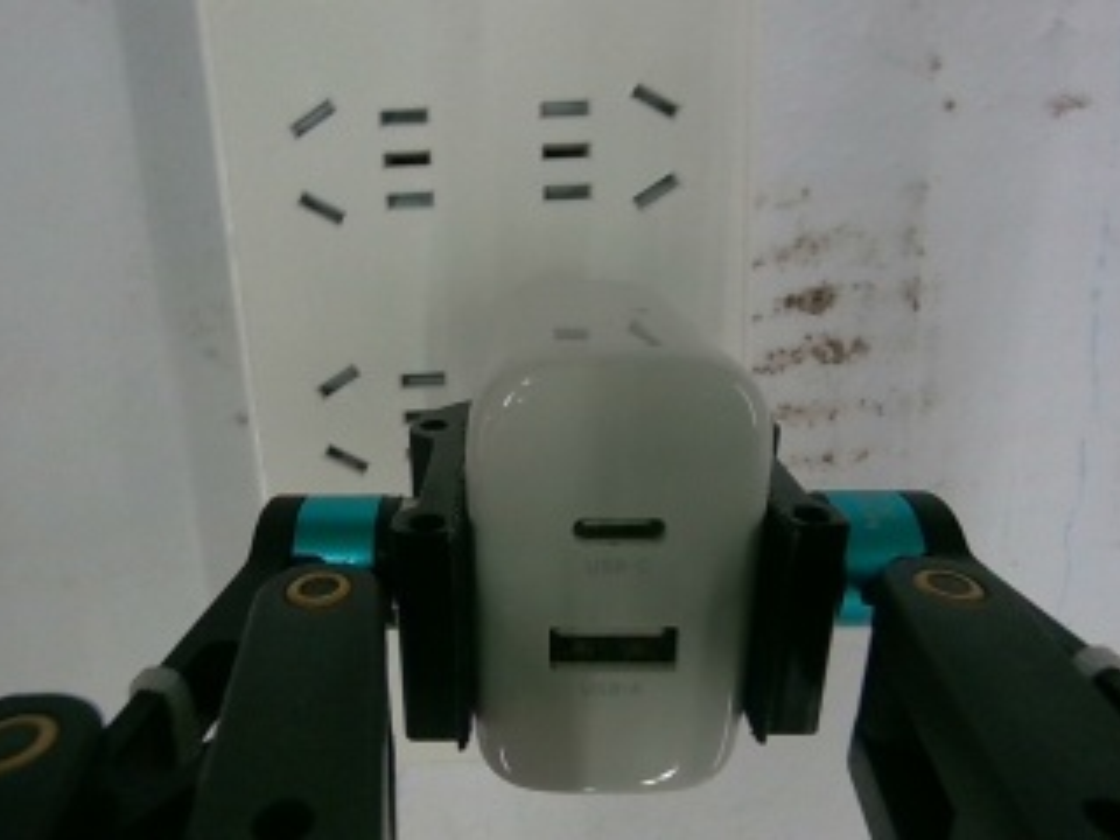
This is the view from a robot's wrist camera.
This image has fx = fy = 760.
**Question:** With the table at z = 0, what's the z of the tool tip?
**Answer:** The fingertips are 1.9 inches off the table.

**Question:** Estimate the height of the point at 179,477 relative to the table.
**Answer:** Relative to the table, the height of the point at 179,477 is 0.0 inches.

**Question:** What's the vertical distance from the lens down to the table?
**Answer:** The camera is 6.1 inches above the table.

